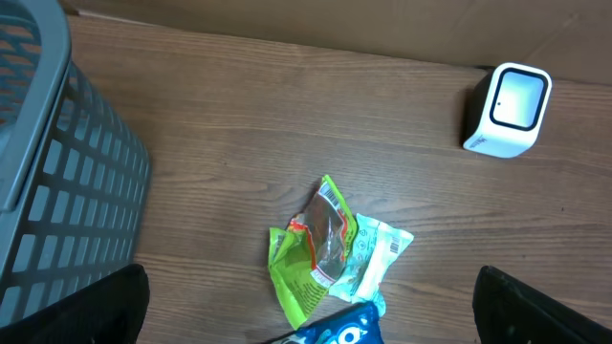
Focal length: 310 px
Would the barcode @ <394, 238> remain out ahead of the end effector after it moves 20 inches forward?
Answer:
nope
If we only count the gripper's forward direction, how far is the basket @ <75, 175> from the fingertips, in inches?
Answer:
6.8 inches
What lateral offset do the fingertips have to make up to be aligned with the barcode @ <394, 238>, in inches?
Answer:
right: 4.8 inches
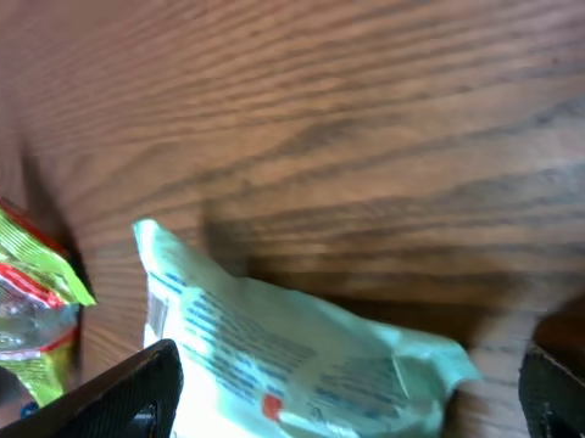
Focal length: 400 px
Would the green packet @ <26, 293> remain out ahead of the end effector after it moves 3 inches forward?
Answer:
yep
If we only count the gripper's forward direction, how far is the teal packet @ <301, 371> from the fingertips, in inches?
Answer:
0.5 inches
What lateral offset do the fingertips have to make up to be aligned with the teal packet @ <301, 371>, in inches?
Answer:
left: 0.5 inches
